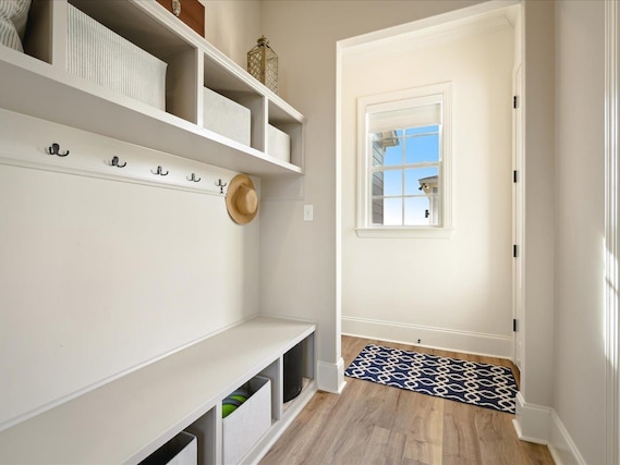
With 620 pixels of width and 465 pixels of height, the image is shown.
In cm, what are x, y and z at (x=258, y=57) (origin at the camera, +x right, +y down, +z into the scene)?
(-31, -106, 185)

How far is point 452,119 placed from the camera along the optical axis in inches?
113

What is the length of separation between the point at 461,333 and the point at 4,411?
9.89 feet

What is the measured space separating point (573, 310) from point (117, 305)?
196 centimetres

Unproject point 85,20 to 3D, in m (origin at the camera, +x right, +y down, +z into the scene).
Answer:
(-0.64, -0.61, 0.85)

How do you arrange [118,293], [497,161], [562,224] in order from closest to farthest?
[118,293] → [562,224] → [497,161]

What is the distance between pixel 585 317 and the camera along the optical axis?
1299mm

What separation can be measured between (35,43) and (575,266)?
6.84ft

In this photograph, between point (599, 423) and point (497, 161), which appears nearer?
point (599, 423)

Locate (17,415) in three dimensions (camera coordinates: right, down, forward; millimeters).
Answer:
(-911, 570, 920)

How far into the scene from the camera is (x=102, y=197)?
1.19 m

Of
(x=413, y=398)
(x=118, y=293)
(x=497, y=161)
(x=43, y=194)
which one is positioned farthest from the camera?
(x=497, y=161)

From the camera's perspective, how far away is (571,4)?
143 centimetres

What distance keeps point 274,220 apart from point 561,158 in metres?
1.62

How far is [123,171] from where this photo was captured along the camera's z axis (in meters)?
1.25

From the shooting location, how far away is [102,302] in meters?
1.18

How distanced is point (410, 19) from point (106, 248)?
80.4 inches

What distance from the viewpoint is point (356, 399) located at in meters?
1.98

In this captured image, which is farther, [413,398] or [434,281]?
[434,281]

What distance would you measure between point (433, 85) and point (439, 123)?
35 centimetres

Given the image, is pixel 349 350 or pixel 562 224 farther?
pixel 349 350

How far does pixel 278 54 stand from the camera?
222 centimetres

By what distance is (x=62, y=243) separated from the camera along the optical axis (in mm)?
1056
